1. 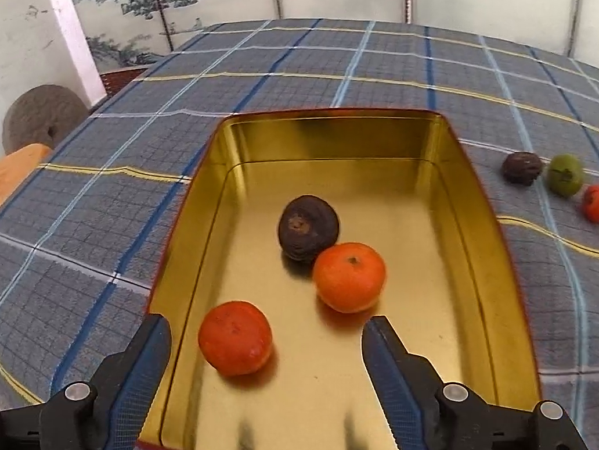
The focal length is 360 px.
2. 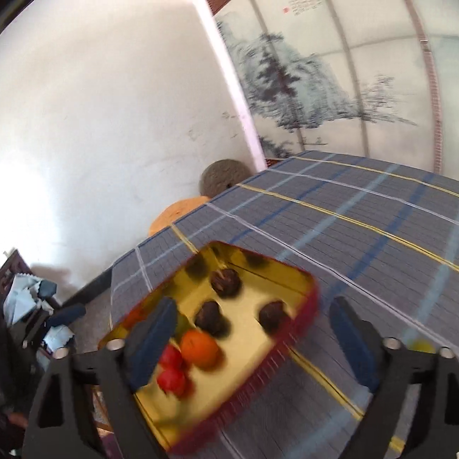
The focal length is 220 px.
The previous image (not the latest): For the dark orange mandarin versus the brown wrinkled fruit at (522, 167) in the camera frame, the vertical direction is down.
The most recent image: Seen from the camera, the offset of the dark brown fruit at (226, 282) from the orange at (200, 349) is 0.7 inches right, 2.2 inches up and 3.2 inches forward.
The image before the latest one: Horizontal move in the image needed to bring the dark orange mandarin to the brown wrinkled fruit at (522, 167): right.
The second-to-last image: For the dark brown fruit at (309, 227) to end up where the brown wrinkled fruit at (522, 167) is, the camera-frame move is 7.0 inches right, 1.9 inches up and 0.6 inches forward.
